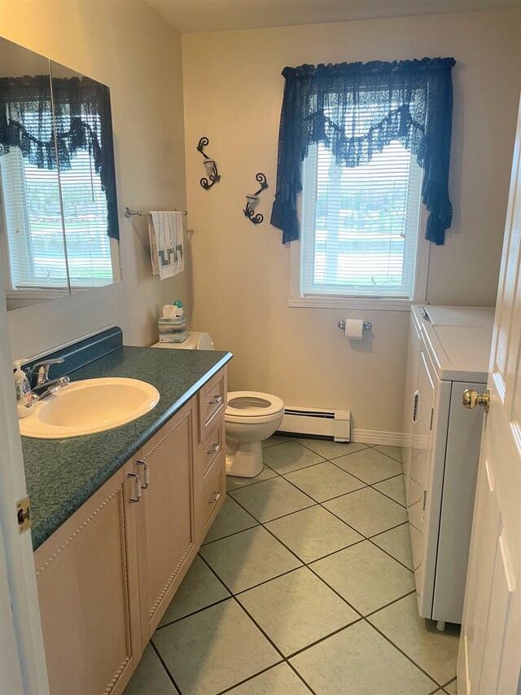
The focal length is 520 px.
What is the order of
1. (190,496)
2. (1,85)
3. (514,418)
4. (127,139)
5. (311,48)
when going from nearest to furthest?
(514,418) → (1,85) → (190,496) → (127,139) → (311,48)

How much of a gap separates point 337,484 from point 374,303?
1109mm

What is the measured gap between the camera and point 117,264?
7.82ft

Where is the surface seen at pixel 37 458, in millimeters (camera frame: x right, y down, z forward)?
(-576, 287, 1334)

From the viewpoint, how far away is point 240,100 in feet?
10.1

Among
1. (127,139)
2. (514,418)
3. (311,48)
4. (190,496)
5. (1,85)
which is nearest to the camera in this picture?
(514,418)

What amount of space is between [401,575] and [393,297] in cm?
163

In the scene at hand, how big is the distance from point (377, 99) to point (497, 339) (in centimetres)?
211

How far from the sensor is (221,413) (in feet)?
7.67

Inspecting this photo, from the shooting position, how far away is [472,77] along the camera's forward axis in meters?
2.78

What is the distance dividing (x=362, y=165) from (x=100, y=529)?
2.51 metres

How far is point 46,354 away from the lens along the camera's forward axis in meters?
1.94

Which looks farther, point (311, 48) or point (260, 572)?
point (311, 48)

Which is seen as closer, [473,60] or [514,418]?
[514,418]

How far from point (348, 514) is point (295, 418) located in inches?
36.5

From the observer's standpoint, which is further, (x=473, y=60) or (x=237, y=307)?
(x=237, y=307)

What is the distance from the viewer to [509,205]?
1220mm

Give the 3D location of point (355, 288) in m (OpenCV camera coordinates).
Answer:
(0.59, -0.37, 3.23)

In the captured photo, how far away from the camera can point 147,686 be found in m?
1.64

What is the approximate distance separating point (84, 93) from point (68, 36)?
7.9 inches

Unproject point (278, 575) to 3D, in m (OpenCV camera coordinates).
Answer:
(0.07, 0.95, 2.15)

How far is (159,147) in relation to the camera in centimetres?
284

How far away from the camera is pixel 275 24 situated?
9.53ft
